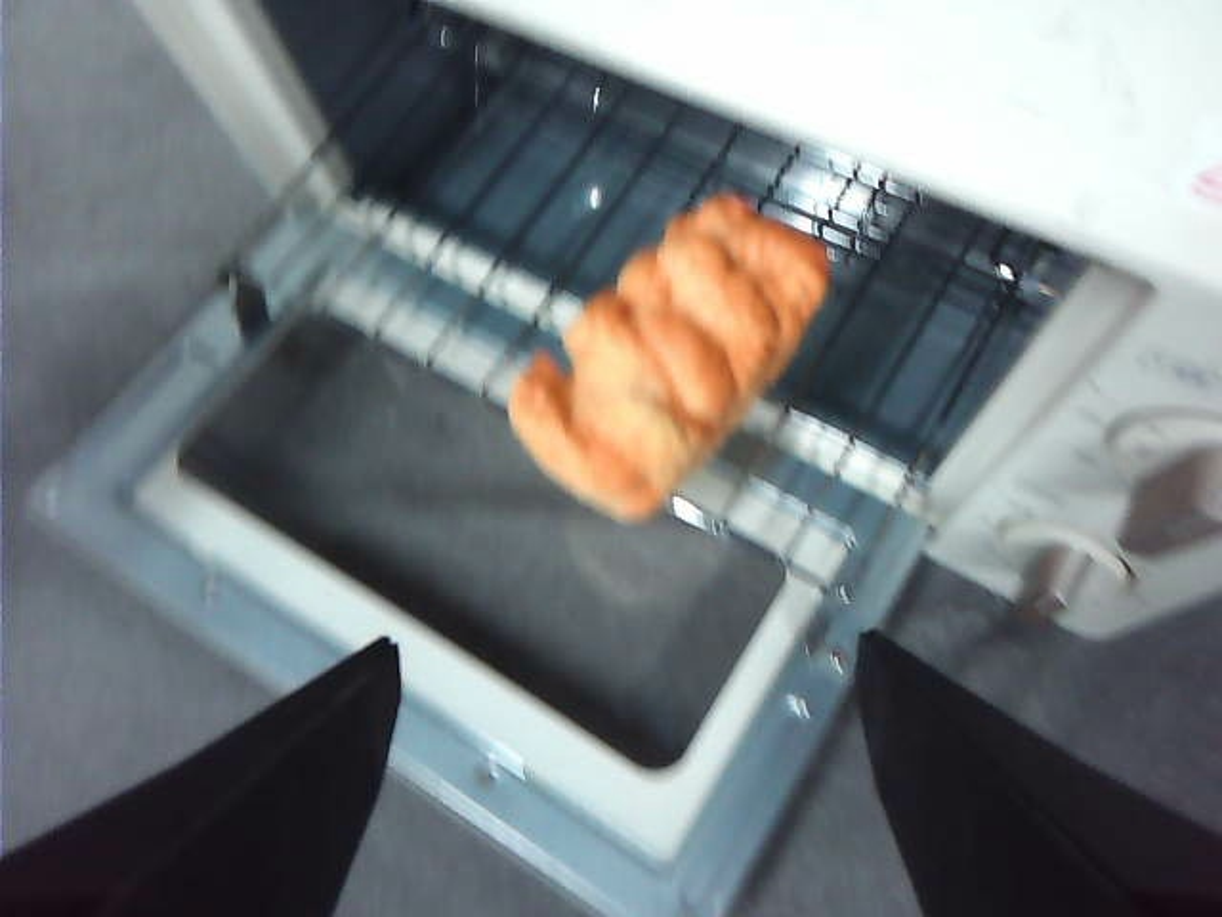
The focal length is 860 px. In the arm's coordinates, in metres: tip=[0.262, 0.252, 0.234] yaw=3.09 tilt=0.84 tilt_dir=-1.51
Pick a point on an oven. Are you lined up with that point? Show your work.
Oven: pixel (995, 405)
Spot straight below the gripper: (691, 789)
Gap right in the picture: about 0.081 m
Gap up in the picture: about 0.079 m
Picture right, in the arm's axes = (cos(yaw), sin(yaw)) = (cos(3.09), sin(3.09)) = (-0.999, 0.052)
Picture up, in the arm's axes = (-sin(yaw), cos(yaw)) = (-0.052, -0.999)
Move = gap right * picture right + gap up * picture up = 0.081 * (-0.999, 0.052) + 0.079 * (-0.052, -0.999) = (-0.085, -0.075) m
New position = tip + move = (0.262, 0.252) + (-0.085, -0.075) = (0.177, 0.177) m
Length of the move = sqrt((-0.085)^2 + (-0.075)^2) = 0.113 m
Lined up (within 0.02 m)? 0.113 >= 0.02, so no
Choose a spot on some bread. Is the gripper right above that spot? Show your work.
Bread: pixel (701, 323)
Spot straight below the gripper: (691, 789)
Gap right in the picture: about 0.010 m
Gap up in the picture: about 0.117 m
Picture right, in the arm's axes = (cos(yaw), sin(yaw)) = (cos(3.09), sin(3.09)) = (-0.999, 0.052)
Picture up, in the arm's axes = (-sin(yaw), cos(yaw)) = (-0.052, -0.999)
Move = gap right * picture right + gap up * picture up = 0.010 * (-0.999, 0.052) + 0.117 * (-0.052, -0.999) = (-0.016, -0.116) m
New position = tip + move = (0.262, 0.252) + (-0.016, -0.116) = (0.246, 0.136) m
Length of the move = sqrt((-0.016)^2 + (-0.116)^2) = 0.117 m
Lined up (within 0.02 m)? 0.117 >= 0.02, so no
